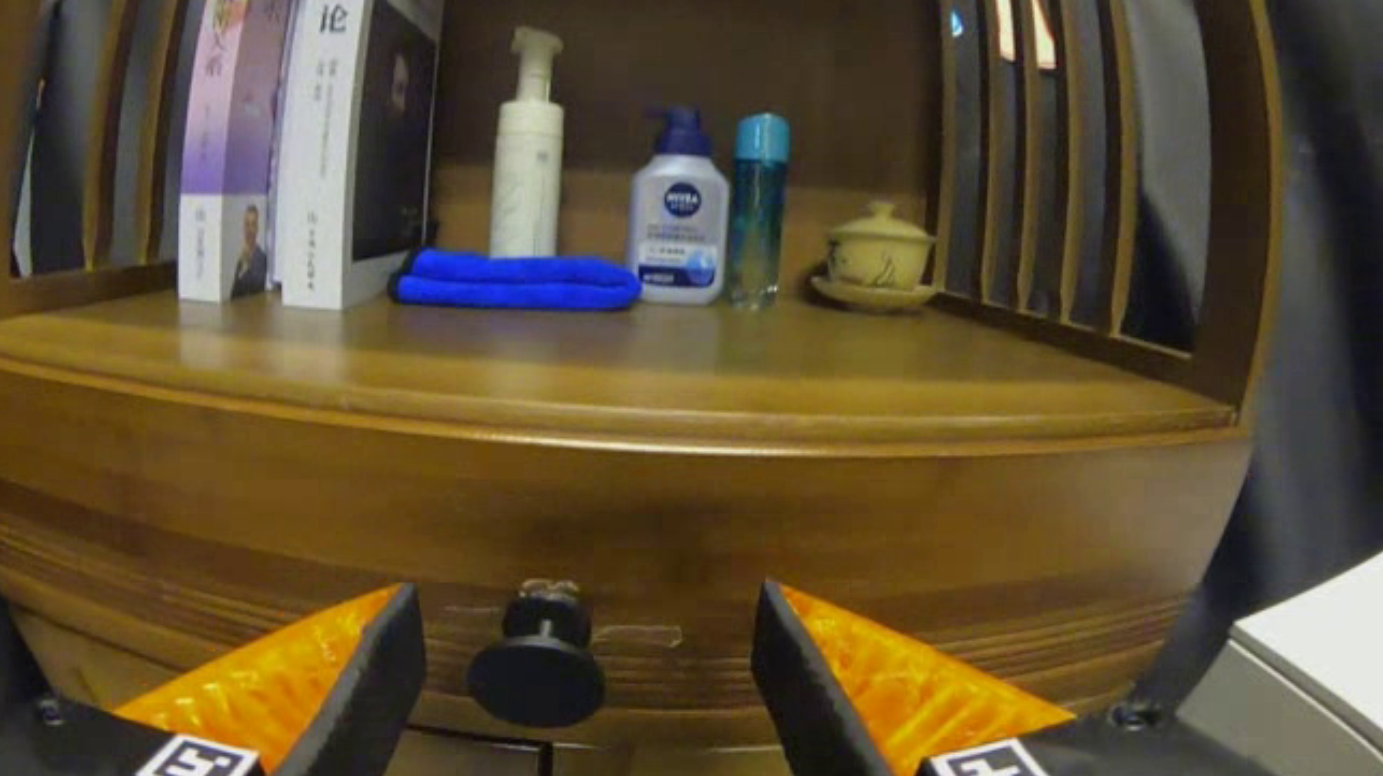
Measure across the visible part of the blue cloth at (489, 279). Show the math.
Physical size ~ 13.2 cm
Opposite edges: (399, 275), (637, 288)
Size in the image = sqrt((637 - 399)**2 + (288 - 275)**2) = 238 px
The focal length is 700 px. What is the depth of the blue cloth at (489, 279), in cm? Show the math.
Distance from the camera = focal length * physical size / size in the image = 700 * 13.2 / 238 = 38.8 cm
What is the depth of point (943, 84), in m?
0.503
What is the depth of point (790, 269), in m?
0.547
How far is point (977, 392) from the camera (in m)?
0.239
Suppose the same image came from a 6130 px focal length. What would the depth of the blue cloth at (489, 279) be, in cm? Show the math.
Distance from the camera = focal length * physical size / size in the image = 6130 * 13.2 / 238 = 340.0 cm
